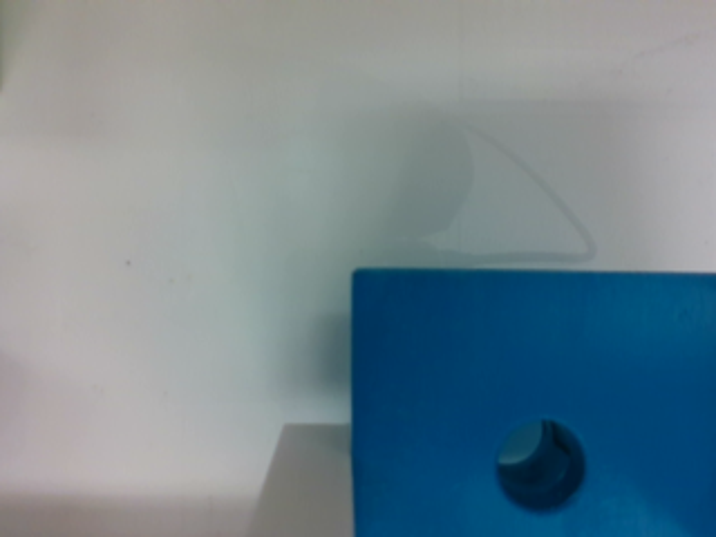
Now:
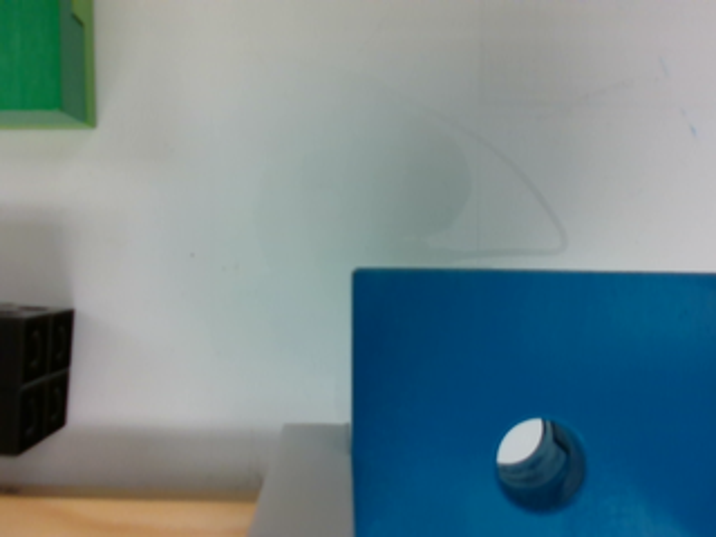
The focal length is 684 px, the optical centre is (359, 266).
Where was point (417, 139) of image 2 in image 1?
[419, 107]
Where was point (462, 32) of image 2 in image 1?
out of view
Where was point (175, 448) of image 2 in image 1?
[98, 522]
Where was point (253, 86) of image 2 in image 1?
[201, 33]
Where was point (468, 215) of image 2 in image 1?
[487, 207]
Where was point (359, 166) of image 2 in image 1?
[343, 142]
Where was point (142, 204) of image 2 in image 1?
[49, 193]
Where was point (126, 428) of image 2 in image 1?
[31, 496]
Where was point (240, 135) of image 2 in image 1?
[183, 99]
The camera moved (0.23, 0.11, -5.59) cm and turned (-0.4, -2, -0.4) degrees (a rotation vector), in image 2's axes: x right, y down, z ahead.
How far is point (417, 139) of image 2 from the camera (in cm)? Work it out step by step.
Match in image 1: (419, 107)
Lens distortion: small
Corrected for the turn = (419, 107) rotated by (0.4, 2, 0.4) degrees = (444, 102)
Shift in y = 102 - 139 = -37 px
Pixels from centre = 102 - 266 = -164 px
Depth = (focal length * move down - pixels from centre * move ahead) / shift = (684 * 0.11 - (-164) * (-5.59)) / (-37) = (75.24 - 916.76) / (-37) = -841.52 / (-37) = 22.7 cm
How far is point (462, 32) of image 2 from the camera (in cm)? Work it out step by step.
Match in image 1: out of view, so can't triangulate
Depth ≈ 22.7 cm
